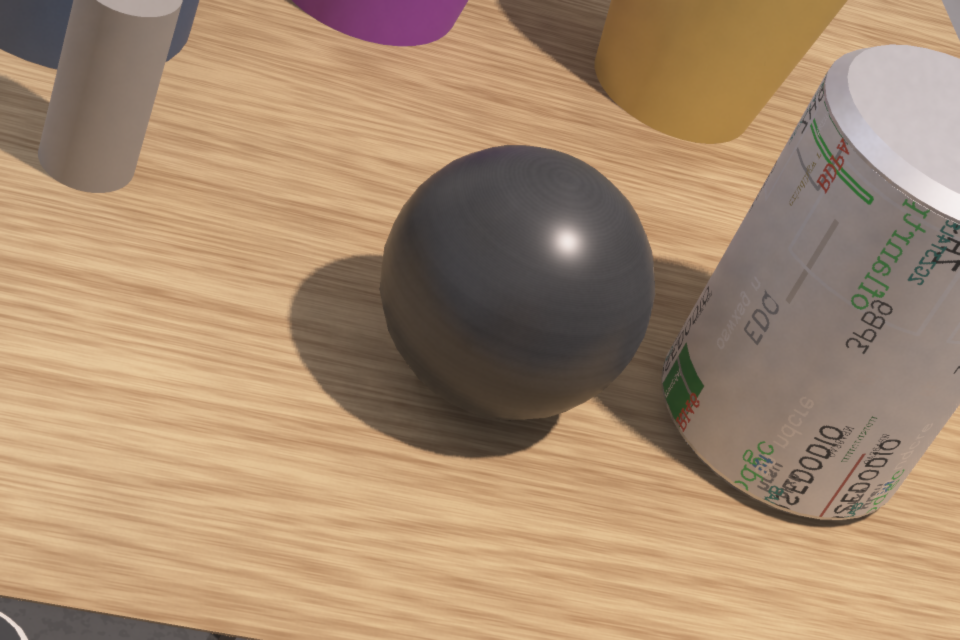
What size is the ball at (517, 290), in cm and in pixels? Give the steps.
Actual size ≈ 6.8 cm
Edges: (517, 145), (517, 419)
Size in pixels = 419 − 145 = 274 px
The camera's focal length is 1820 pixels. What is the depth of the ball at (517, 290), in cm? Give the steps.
Distance from the camera = focal length × actual size / size in pixels = 1820 × 6.8 / 274 = 45.2 cm
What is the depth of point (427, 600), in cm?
42.6
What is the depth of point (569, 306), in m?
0.433
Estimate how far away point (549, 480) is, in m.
0.469
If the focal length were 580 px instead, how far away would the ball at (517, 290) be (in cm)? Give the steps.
Distance from the camera = focal length × actual size / size in pixels = 580 × 6.8 / 274 = 14.4 cm
